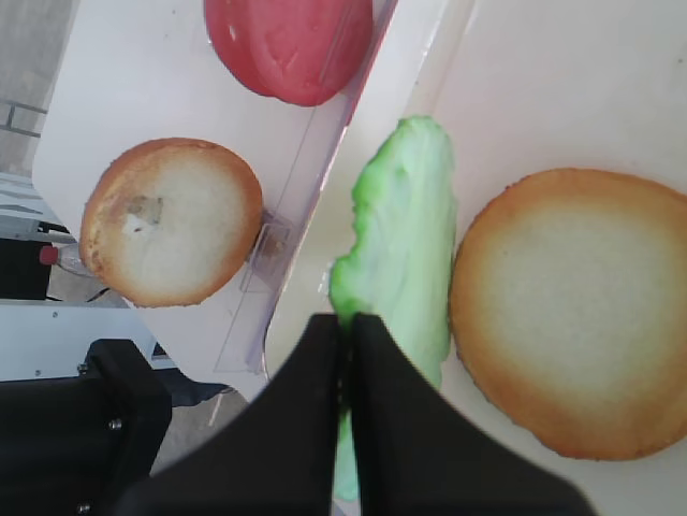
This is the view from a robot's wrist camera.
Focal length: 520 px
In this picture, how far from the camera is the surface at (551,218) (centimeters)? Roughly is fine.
19 centimeters
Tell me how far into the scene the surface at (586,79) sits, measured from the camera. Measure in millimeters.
203 millimeters
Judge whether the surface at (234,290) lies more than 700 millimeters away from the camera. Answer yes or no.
no
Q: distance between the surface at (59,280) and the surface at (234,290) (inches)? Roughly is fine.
57 inches
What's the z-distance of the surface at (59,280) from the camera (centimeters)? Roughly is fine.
154 centimeters
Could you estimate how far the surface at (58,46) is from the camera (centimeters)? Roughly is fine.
284 centimeters
